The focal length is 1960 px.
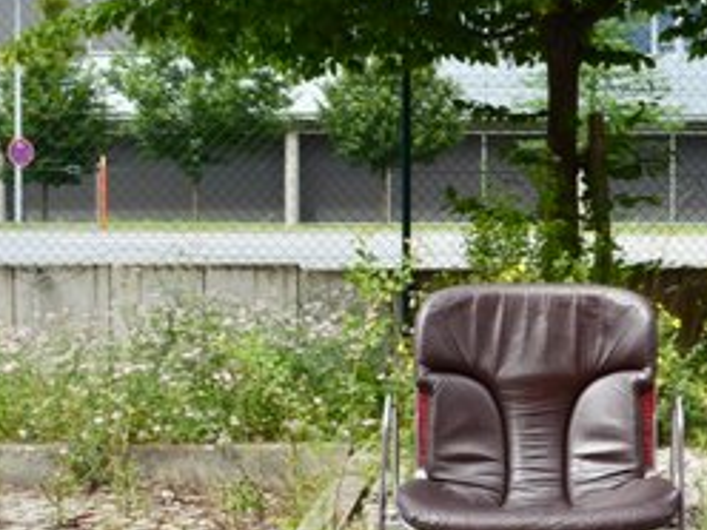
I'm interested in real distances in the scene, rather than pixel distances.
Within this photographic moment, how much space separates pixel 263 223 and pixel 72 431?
408cm

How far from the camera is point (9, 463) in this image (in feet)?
31.6

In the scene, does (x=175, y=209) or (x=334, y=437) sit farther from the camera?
(x=175, y=209)

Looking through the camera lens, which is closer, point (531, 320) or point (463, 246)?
point (531, 320)

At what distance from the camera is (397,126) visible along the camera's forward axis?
12.1 metres

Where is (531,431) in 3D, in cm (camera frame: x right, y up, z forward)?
(51, -48, 557)

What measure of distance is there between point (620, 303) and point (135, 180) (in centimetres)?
862

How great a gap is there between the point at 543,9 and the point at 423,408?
4.74m

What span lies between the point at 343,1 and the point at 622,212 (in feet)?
7.26

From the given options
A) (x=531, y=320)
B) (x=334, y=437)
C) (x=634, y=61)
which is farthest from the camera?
(x=634, y=61)

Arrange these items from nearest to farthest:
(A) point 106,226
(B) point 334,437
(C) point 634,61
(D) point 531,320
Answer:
(D) point 531,320 < (B) point 334,437 < (C) point 634,61 < (A) point 106,226

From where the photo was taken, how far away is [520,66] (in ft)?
38.8

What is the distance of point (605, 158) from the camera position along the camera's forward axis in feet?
36.4

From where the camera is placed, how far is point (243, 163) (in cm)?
1335

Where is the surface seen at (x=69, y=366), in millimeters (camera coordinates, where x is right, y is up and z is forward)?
(-1439, -517, 10131)

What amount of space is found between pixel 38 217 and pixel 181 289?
18.9 feet

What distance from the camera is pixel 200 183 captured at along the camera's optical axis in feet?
44.7

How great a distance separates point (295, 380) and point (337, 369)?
0.23m

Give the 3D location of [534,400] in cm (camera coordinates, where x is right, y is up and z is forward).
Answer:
(51, -39, 556)

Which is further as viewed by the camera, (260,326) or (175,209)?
(175,209)

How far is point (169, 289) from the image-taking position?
1122 centimetres

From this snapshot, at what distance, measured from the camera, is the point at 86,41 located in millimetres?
11111

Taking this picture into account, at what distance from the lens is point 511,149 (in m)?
11.4
